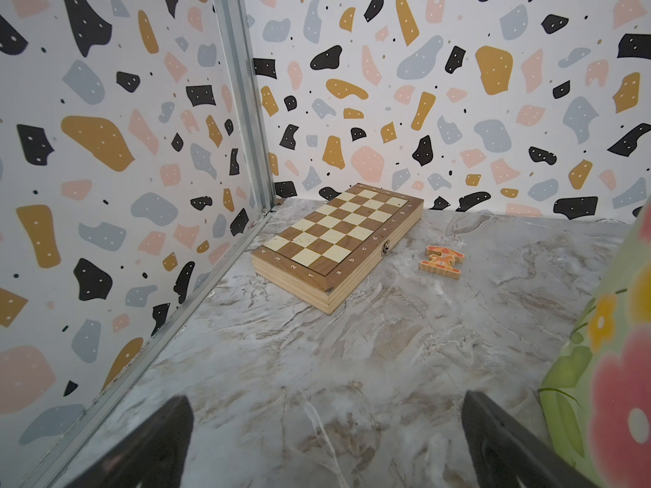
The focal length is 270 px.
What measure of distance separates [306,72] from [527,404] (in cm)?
47.4

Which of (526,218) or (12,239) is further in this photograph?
(526,218)

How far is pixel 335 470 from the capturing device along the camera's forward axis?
176mm

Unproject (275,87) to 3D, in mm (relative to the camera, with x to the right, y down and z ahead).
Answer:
(-83, -240, 465)

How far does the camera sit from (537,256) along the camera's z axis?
1.127 feet

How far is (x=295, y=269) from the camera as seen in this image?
301mm

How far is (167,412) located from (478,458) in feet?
0.318

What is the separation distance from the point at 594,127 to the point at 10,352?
0.685 m

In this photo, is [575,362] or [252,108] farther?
[252,108]

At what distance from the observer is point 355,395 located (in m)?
0.215

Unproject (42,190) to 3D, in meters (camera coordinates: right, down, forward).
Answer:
(-0.235, -0.041, 0.233)

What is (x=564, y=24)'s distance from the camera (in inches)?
13.46

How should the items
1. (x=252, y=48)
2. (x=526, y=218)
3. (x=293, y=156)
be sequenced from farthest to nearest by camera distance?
(x=293, y=156) > (x=252, y=48) > (x=526, y=218)

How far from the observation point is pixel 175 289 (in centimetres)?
37.0

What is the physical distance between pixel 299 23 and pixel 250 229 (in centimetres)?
30.3

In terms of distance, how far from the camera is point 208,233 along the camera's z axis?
427 mm

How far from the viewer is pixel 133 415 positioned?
0.215 meters
